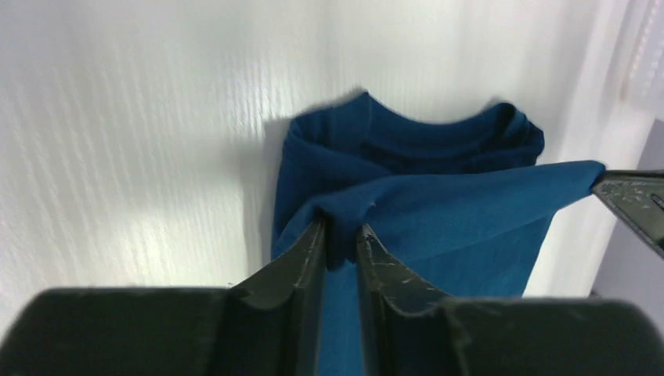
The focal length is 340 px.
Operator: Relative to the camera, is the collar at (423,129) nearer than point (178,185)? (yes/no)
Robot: No.
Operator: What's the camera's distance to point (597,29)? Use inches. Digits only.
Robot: 12.5
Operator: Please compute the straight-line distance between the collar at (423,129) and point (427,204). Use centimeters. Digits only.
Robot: 6.9
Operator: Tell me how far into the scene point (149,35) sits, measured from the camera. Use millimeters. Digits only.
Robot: 131
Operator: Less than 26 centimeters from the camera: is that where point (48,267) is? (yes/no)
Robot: Yes.
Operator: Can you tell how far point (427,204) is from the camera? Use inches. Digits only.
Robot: 7.1
